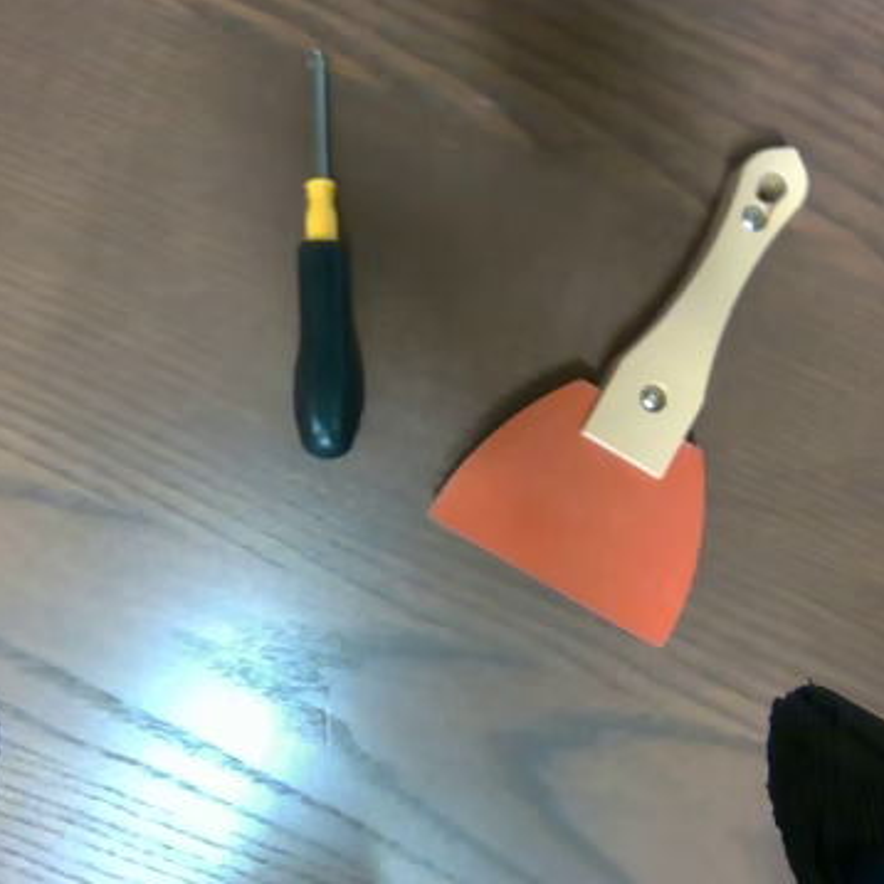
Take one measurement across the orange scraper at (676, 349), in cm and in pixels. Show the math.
Physical size ≈ 17.9 cm
Edge pixels: (544, 581), (792, 148)
Size in pixels = √((792 − 544)² + (581 − 148)²) = 499 px
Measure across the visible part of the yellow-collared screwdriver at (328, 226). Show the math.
Physical size ≈ 14.3 cm
Edge pixels: (328, 75), (328, 458)
Size in pixels = 458 − 75 = 383 px
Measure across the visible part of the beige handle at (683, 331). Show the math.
Physical size ≈ 12.3 cm
Edge pixels: (623, 455), (774, 149)
Size in pixels = √((774 − 623)² + (455 − 149)²) = 341 px
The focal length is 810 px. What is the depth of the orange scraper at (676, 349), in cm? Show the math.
Depth = focal length × physical size ÷ size in pixels = 810 × 17.9 ÷ 499 = 29.1 cm
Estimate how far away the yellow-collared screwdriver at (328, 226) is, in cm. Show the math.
Depth = focal length × physical size ÷ size in pixels = 810 × 14.3 ÷ 383 = 30.2 cm
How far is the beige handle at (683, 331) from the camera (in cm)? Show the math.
Depth = focal length × physical size ÷ size in pixels = 810 × 12.3 ÷ 341 = 29.2 cm
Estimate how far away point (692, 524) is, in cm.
28.8
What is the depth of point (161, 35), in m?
0.295
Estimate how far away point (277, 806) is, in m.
0.297
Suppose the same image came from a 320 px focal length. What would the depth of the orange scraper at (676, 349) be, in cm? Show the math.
Depth = focal length × physical size ÷ size in pixels = 320 × 17.9 ÷ 499 = 11.5 cm
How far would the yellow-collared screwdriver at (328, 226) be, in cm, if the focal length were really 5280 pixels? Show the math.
Depth = focal length × physical size ÷ size in pixels = 5280 × 14.3 ÷ 383 = 197.1 cm
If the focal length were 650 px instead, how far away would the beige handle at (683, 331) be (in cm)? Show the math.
Depth = focal length × physical size ÷ size in pixels = 650 × 12.3 ÷ 341 = 23.4 cm
